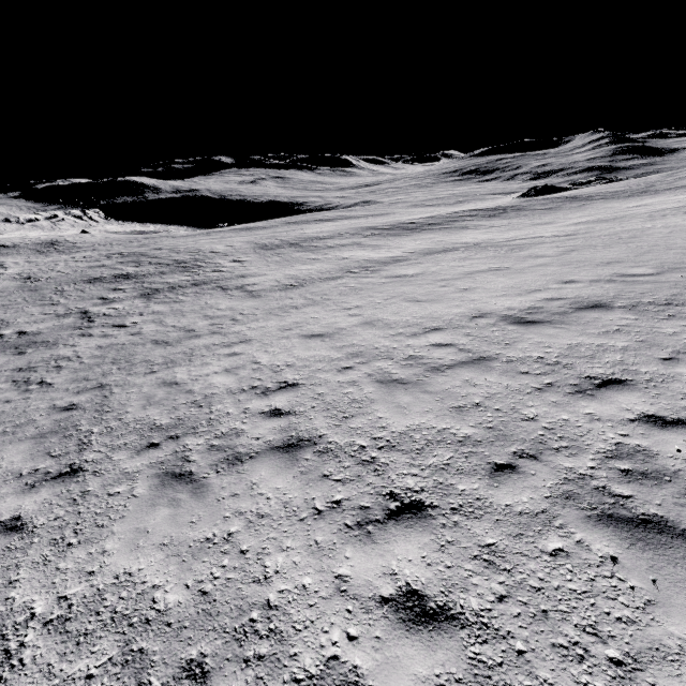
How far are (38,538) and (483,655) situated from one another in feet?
18.4

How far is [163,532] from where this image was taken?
436 centimetres

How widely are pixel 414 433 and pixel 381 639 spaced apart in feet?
9.00

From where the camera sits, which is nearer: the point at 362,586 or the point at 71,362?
the point at 362,586

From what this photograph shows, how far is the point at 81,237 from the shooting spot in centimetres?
7575

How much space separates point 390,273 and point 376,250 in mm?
9144

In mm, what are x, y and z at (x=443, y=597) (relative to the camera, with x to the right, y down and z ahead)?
(897, 2277, 3068)

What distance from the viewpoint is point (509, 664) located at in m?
2.57

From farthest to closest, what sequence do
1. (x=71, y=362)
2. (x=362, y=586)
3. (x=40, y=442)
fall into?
(x=71, y=362) > (x=40, y=442) > (x=362, y=586)

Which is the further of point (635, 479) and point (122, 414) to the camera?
point (122, 414)

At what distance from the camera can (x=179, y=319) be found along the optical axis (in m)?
14.9

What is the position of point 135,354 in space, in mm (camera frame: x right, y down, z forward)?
(-7072, 384, 11695)

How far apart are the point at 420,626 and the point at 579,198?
47.9 metres

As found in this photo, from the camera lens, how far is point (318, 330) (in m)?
10.7

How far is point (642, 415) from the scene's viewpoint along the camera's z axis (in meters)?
4.75

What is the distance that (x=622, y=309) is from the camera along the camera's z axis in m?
8.20

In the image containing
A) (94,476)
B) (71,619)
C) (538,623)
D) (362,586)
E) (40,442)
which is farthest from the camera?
(40,442)

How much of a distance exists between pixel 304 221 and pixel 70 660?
7790 centimetres

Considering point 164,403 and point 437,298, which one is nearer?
point 164,403

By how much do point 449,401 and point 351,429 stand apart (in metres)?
1.77

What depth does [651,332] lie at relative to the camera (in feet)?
22.5

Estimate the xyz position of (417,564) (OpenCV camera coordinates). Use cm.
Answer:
(74, 219, 339)

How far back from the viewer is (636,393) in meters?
5.20
